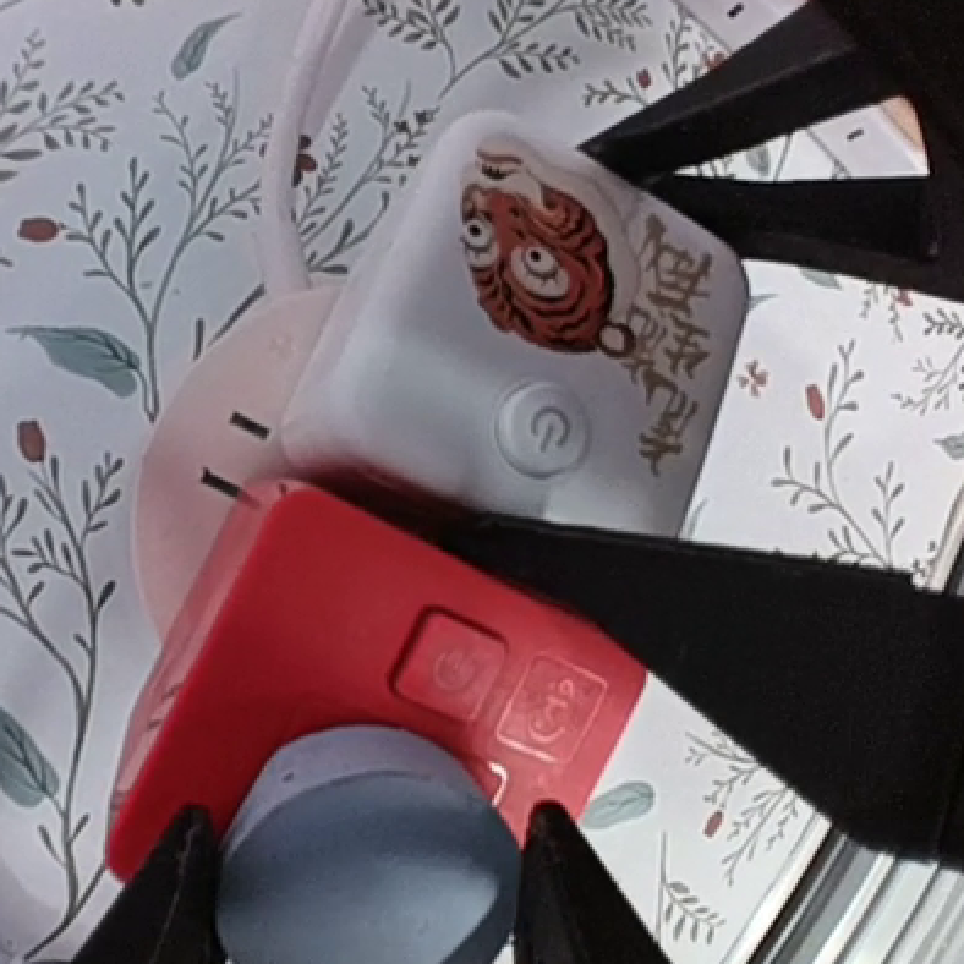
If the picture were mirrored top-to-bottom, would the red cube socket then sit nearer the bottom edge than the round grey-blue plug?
Yes
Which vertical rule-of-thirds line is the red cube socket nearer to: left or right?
Left
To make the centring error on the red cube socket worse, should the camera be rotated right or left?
Right
